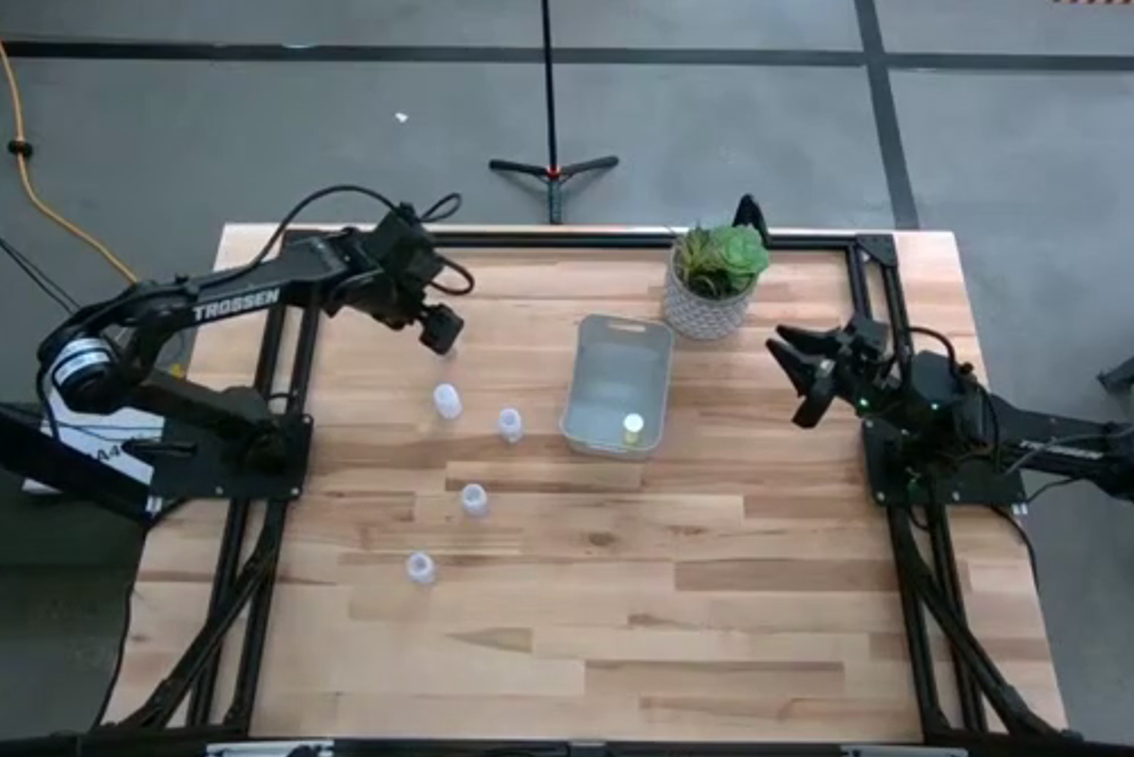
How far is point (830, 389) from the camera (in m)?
0.842
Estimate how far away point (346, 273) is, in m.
0.804
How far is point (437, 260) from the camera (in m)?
0.951
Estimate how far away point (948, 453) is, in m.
0.894
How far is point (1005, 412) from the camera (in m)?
0.851
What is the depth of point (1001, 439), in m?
0.837
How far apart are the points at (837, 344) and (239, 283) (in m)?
0.700
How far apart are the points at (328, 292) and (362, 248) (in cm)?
7.8
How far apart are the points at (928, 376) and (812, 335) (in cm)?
16.4
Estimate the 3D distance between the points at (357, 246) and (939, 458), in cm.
75.9
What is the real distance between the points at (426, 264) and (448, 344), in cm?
10.7
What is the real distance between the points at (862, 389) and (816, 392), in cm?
7.9
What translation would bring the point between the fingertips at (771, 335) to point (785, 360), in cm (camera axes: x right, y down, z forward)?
1.1, 3.2, -2.4
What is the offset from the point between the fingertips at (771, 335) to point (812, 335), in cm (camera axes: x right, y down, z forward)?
5.0, 0.0, -0.9
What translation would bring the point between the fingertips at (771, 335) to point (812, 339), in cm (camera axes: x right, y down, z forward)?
5.1, 0.6, -0.6
